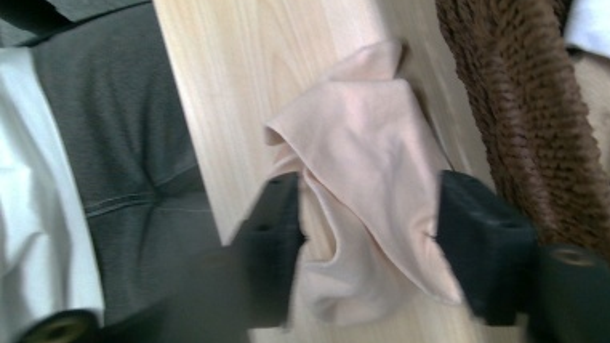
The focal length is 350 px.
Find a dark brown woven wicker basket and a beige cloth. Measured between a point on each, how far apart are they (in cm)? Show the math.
Dark brown woven wicker basket: at (500, 21), depth: about 11.9 cm
Beige cloth: at (353, 133), depth: about 20.5 cm
Difference across the image: about 5.5 cm
Depth difference = 20.5 - 11.9 = 8.6 cm
Straight-line distance = sqrt(difference across the image^2 + depth difference^2) = sqrt(5.5^2 + 8.6^2) = 10.2 cm
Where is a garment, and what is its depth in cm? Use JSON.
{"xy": [50, 284], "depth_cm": 29.6}
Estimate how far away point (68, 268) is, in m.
0.311
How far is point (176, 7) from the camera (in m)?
0.231
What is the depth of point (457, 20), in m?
0.173
